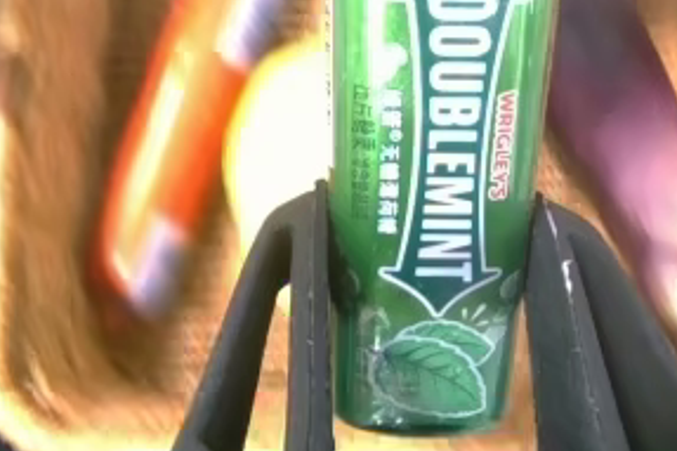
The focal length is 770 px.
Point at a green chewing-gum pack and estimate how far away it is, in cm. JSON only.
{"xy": [444, 157], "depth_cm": 10.2}
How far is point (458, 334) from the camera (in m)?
0.12
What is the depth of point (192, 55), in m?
0.23
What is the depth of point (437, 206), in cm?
10.5
